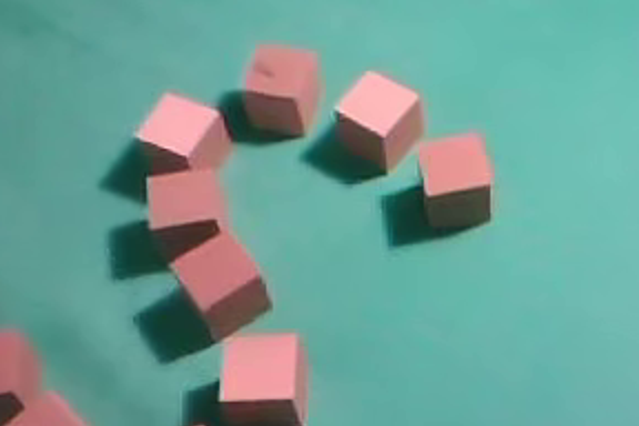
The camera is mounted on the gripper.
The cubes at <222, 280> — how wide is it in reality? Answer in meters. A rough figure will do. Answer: approx. 0.03 m
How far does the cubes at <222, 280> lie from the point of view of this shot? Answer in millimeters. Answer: approx. 472 mm
